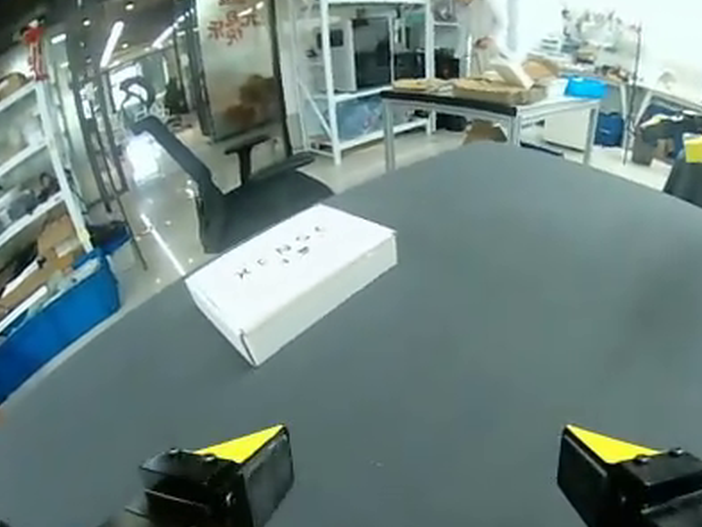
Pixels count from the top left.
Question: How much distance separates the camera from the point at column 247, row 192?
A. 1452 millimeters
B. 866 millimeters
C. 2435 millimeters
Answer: A. 1452 millimeters

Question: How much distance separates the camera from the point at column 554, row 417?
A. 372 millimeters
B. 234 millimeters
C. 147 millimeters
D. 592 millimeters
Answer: B. 234 millimeters

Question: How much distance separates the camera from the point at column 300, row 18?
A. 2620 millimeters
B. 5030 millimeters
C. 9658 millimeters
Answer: A. 2620 millimeters

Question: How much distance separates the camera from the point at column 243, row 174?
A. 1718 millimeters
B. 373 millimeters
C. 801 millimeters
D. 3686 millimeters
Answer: A. 1718 millimeters

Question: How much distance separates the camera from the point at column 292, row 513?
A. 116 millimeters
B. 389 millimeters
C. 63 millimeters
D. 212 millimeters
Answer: D. 212 millimeters

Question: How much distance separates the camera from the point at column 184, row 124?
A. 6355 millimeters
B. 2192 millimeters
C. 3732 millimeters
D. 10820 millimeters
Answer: C. 3732 millimeters

